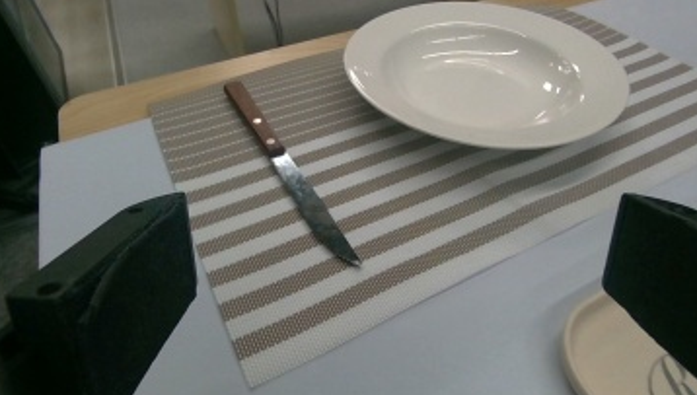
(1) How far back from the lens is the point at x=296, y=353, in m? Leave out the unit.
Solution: 0.204
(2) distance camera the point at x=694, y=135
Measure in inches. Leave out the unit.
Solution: 12.5
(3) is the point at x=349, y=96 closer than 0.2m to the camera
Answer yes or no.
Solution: no
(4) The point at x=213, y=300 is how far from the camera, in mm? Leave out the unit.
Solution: 226
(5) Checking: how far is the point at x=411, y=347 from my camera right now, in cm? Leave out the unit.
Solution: 20.6
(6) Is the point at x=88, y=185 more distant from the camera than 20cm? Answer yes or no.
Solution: yes
